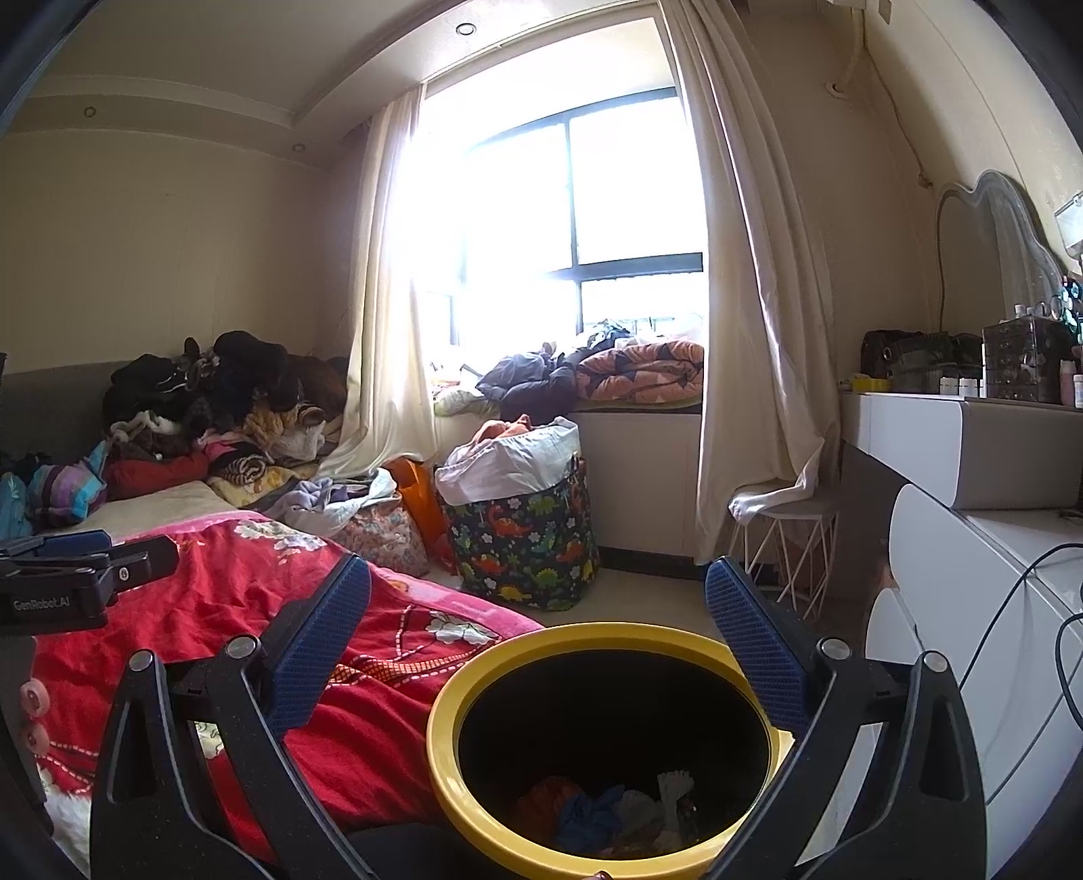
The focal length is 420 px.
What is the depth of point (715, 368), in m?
1.197
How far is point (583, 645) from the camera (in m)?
0.359
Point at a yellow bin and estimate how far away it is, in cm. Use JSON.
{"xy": [592, 704], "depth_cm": 34.5}
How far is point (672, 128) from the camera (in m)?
1.838
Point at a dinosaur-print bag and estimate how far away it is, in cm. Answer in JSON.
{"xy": [528, 548], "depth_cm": 129.9}
